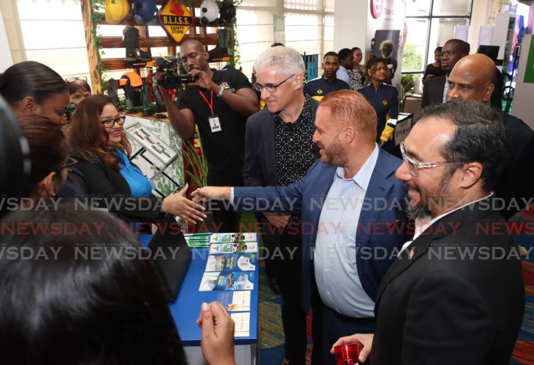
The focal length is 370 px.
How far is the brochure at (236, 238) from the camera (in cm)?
228.5
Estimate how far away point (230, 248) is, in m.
2.172
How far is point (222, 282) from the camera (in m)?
1.863
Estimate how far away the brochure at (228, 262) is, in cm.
202.7
